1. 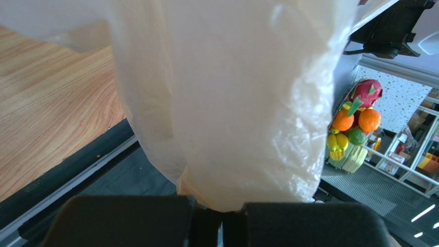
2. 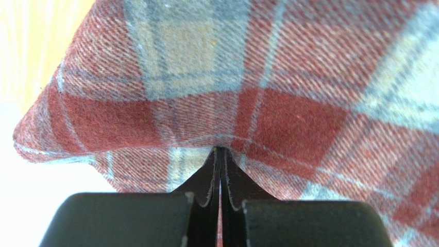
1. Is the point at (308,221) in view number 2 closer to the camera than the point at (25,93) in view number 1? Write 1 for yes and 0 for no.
1
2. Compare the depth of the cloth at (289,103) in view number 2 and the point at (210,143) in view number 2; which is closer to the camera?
cloth at (289,103) in view number 2
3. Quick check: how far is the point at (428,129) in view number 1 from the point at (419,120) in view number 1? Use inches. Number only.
7.7
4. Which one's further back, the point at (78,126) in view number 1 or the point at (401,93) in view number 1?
point at (401,93) in view number 1
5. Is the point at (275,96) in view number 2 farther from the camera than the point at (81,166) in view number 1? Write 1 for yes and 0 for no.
0
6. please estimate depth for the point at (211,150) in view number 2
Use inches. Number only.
5.5
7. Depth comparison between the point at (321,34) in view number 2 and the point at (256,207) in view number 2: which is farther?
point at (321,34) in view number 2
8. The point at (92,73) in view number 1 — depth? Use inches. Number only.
6.5
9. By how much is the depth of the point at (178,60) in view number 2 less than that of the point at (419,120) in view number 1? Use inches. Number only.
144.3
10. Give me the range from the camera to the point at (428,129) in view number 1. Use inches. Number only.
144.2
